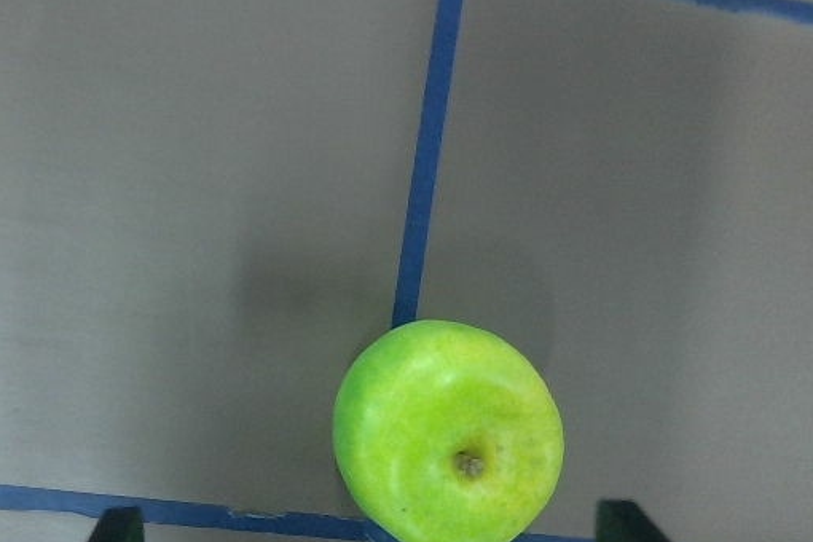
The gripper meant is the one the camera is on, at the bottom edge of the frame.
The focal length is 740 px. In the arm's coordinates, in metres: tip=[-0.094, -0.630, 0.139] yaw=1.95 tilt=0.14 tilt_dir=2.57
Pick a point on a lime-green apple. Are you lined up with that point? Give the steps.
Lime-green apple: at (450, 442)
Going straight down, the gripper lands at: (302, 385)
Error right in the picture ≈ 0.042 m
Error up in the picture ≈ -0.007 m
Picture right, in the arm's axes = (cos(yaw), sin(yaw)) = (cos(1.95), sin(1.95)) = (-0.370, 0.929)
Picture up, in the arm's axes = (-sin(yaw), cos(yaw)) = (-0.929, -0.370)
Move = error right * picture right + error up * picture up = 0.042 * (-0.370, 0.929) + (-0.007) * (-0.929, -0.370) = (-0.009, 0.042) m
New position = tip + move = (-0.094, -0.630) + (-0.009, 0.042) = (-0.103, -0.588) m
Distance to move = sqrt((-0.009)^2 + 0.042^2) = 0.043 m
Lined up (within 0.02 m)? 0.043 >= 0.02, so no
